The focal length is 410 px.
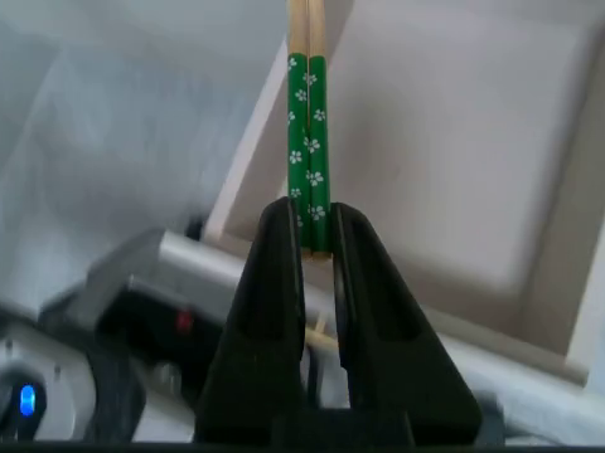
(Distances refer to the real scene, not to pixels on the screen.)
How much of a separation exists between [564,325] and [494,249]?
0.463 feet

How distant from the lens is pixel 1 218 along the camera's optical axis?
1075mm

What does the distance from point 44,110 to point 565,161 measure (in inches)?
48.68

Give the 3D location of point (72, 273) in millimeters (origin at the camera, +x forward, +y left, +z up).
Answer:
(1012, 585, -120)

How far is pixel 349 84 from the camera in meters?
0.591

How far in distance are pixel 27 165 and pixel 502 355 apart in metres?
1.221

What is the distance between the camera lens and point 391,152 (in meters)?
0.562

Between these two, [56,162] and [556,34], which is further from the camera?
[56,162]

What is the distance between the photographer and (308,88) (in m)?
0.162

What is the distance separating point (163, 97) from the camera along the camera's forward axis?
1.064m

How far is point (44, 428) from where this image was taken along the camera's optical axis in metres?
0.376

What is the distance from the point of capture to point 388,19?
601 mm

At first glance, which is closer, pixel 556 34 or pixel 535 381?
pixel 535 381

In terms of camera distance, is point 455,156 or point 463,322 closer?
point 463,322

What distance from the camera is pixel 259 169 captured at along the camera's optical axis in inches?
18.47

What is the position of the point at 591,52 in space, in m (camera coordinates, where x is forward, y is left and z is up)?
(0.527, -0.363, 0.220)

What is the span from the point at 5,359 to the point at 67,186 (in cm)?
78.3

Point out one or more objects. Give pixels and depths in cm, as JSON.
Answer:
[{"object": "chopsticks", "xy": [308, 102], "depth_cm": 16.0}]
